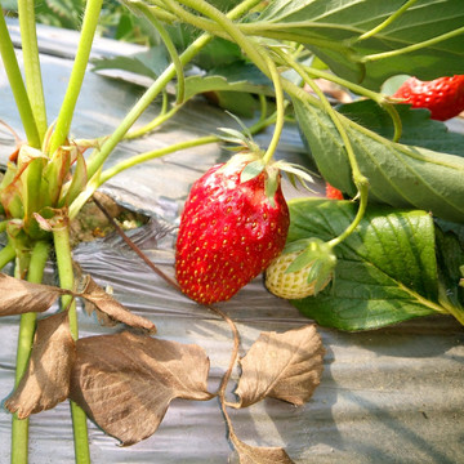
Depth of the green leaf @ (370, 264) from the viewer, in meters? Roughly is fine.
0.29 metres
Tell me the distance from the viewpoint to the strawberry stem @ (277, 103). In meters, please. Roughly is fine.
0.26 metres
Depth estimate for the dried brown leaf @ (135, 380), please. In meters, please. Roughly is fine.
0.25 metres
Which is closest to the camera between the curled dry leaf @ (34, 299) and the surface at (328, 227)?
the curled dry leaf @ (34, 299)
